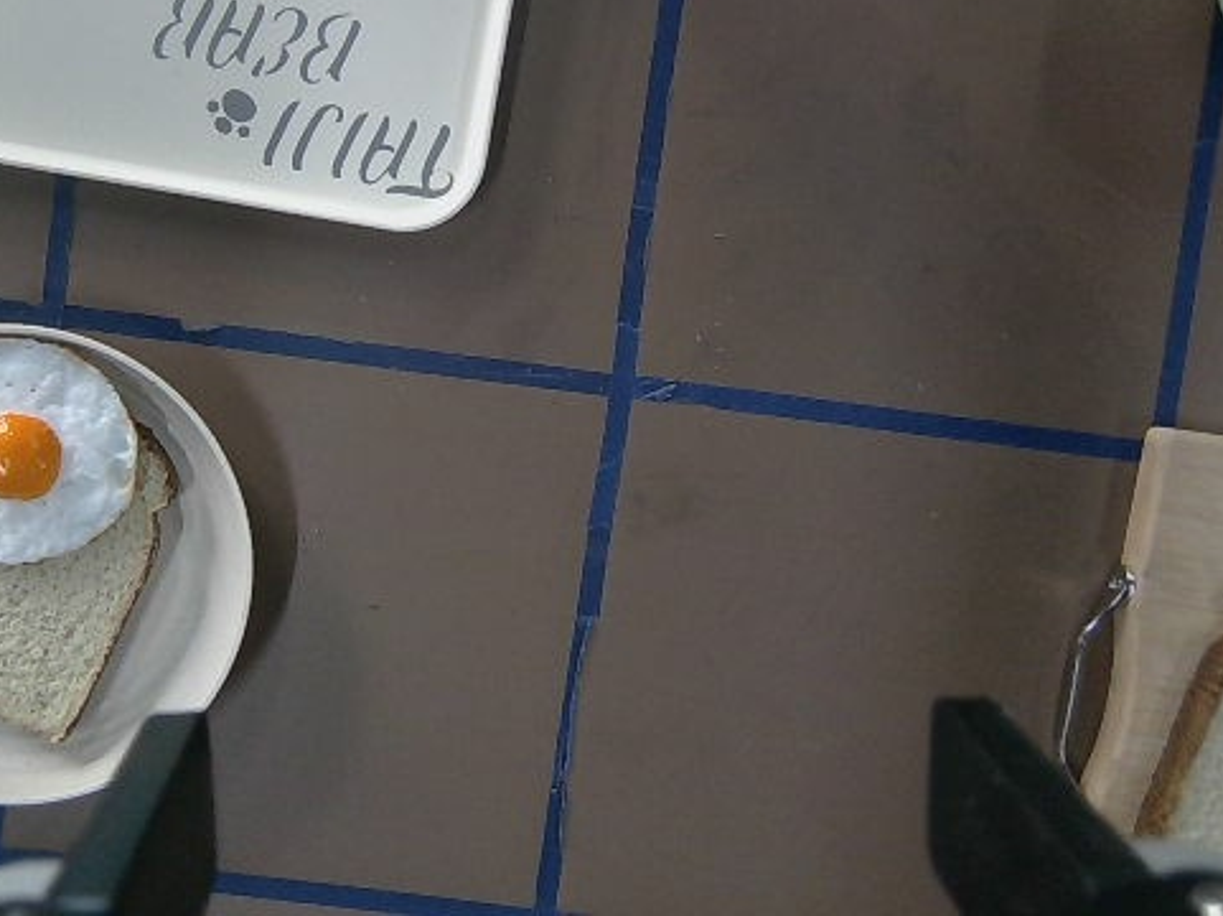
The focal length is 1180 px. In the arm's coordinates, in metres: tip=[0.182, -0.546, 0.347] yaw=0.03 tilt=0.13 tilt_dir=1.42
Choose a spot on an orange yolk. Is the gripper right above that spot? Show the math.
Orange yolk: at (16, 446)
Spot straight below the gripper: (490, 452)
Offset right in the picture ~ -0.188 m
Offset up in the picture ~ 0.012 m
Picture right, in the arm's axes = (cos(yaw), sin(yaw)) = (cos(0.03), sin(0.03)) = (1.000, 0.030)
Picture up, in the arm's axes = (-sin(yaw), cos(yaw)) = (-0.030, 1.000)
Move = offset right * picture right + offset up * picture up = -0.188 * (1.000, 0.030) + 0.012 * (-0.030, 1.000) = (-0.188, 0.006) m
Goal = tip + move = (0.182, -0.546) + (-0.188, 0.006) = (-0.006, -0.540) m
Distance to move = sqrt((-0.188)**2 + 0.006**2) = 0.188 m
Lined up (within 0.02 m)? 0.188 >= 0.02, so no
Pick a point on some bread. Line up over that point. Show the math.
Bread: at (16, 637)
Spot straight below the gripper: (490, 452)
Offset right in the picture ~ -0.197 m
Offset up in the picture ~ -0.069 m
Picture right, in the arm's axes = (cos(yaw), sin(yaw)) = (cos(0.03), sin(0.03)) = (1.000, 0.030)
Picture up, in the arm's axes = (-sin(yaw), cos(yaw)) = (-0.030, 1.000)
Move = offset right * picture right + offset up * picture up = -0.197 * (1.000, 0.030) + (-0.069) * (-0.030, 1.000) = (-0.195, -0.075) m
Goal = tip + move = (0.182, -0.546) + (-0.195, -0.075) = (-0.013, -0.621) m
Distance to move = sqrt((-0.195)**2 + (-0.075)**2) = 0.209 m
Already lined up (within 0.02 m)? 0.209 >= 0.02, so no
